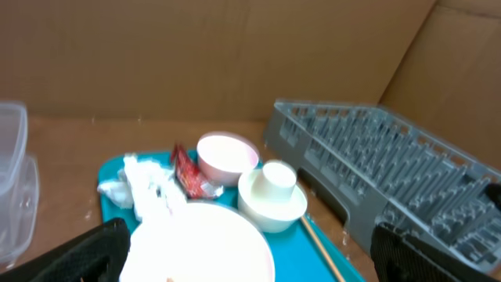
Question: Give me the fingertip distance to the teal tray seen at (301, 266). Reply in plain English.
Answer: The teal tray seen at (301, 266) is 0.323 m away.

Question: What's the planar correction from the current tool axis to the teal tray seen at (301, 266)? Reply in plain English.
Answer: In the end effector's frame, pointing the fingers straight at the teal tray seen at (301, 266) calls for a shift of 0.074 m right and 0.256 m down.

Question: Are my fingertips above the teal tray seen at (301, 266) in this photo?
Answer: Yes.

